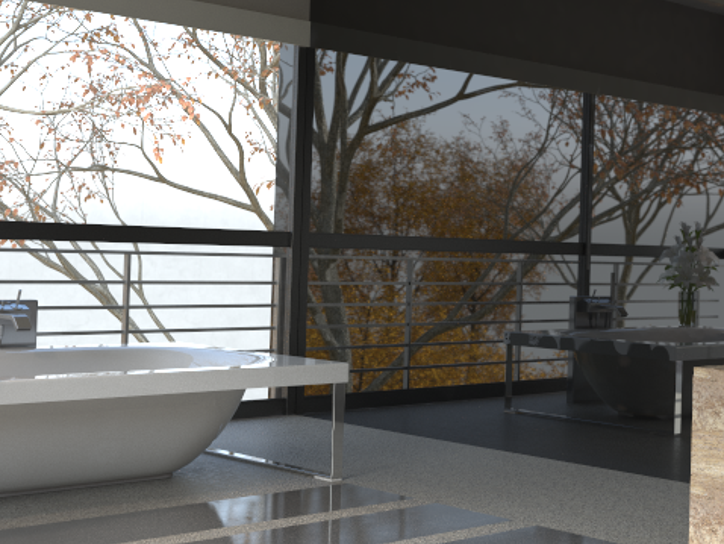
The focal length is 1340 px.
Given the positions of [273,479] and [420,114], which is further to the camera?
[420,114]

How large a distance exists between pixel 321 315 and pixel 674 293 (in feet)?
8.34

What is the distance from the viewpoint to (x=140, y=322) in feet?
29.9

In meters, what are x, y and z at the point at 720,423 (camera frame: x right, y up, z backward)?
(0.99, -0.42, -3.67)

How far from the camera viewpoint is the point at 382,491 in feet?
18.4

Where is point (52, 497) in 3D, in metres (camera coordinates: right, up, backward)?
(-1.19, -0.87, -5.40)

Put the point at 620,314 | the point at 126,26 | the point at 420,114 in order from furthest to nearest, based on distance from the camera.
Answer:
the point at 126,26 → the point at 420,114 → the point at 620,314

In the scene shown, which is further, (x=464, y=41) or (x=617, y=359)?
(x=464, y=41)

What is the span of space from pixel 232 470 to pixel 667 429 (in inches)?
76.7

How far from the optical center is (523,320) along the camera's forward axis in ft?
21.9

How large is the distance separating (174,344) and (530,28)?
2.35m

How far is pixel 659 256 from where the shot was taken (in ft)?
19.7

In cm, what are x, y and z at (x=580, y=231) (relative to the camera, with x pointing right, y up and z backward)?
(105, 20, -638)

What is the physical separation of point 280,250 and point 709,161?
6772 millimetres

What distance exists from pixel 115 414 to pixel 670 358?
7.91ft

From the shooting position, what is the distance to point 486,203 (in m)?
6.87

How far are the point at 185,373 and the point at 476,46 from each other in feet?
8.45

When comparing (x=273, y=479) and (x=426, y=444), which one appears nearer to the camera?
(x=273, y=479)

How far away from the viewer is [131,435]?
18.1 ft

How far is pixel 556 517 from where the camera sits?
510cm

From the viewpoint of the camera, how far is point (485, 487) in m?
5.74

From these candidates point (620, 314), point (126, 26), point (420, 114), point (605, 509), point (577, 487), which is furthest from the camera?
point (126, 26)

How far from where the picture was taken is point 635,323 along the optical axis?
241 inches
